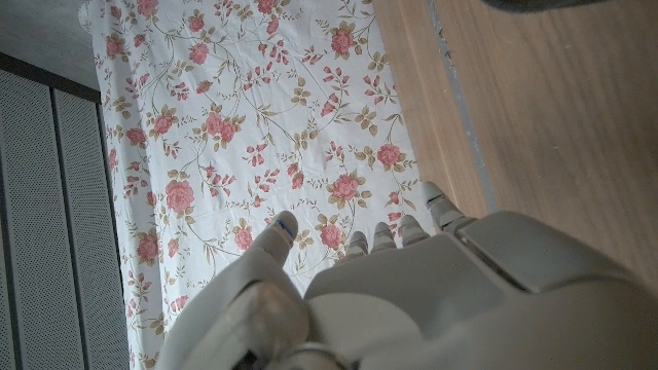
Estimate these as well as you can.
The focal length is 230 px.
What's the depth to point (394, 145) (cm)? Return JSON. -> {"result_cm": 50.4}
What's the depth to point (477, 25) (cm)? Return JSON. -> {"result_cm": 19.4}
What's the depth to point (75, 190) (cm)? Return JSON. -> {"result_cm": 104.8}
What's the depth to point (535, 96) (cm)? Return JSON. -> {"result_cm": 15.4}
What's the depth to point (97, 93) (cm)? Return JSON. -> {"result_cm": 120.4}
